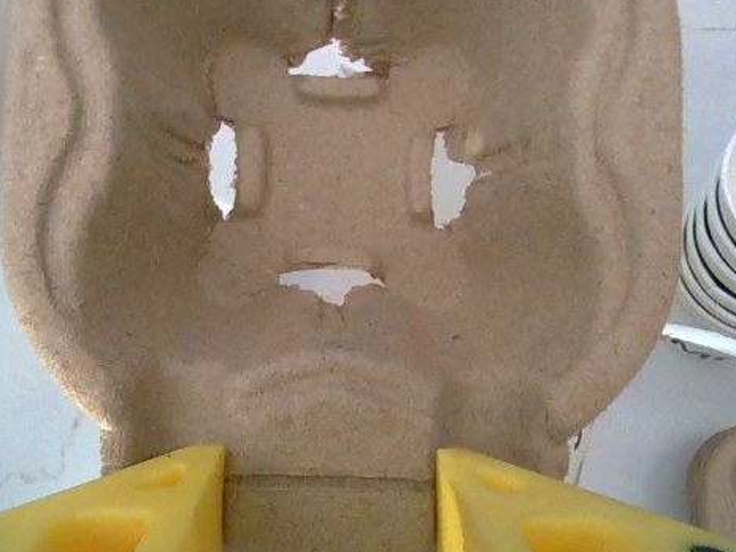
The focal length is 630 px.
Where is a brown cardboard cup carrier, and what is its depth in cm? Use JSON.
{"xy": [505, 5], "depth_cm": 9.8}
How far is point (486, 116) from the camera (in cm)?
10.9
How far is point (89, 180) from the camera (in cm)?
8.6
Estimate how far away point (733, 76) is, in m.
0.463
